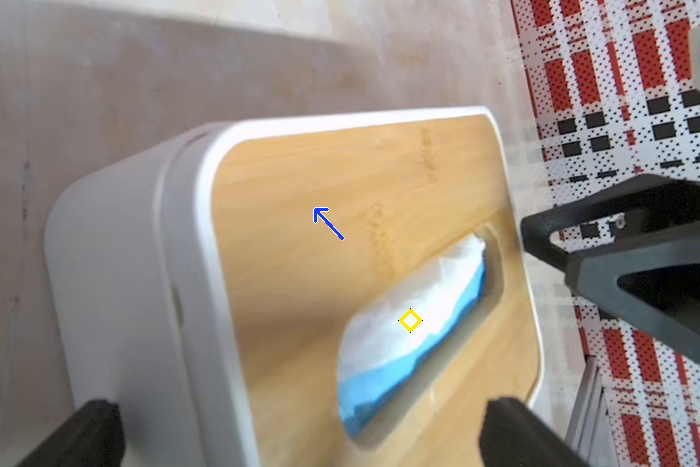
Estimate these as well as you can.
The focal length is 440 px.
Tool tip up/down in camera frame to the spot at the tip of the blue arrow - up
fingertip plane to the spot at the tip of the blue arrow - 1.0 inches
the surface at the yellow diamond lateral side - right
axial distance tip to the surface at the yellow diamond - 1.5 inches
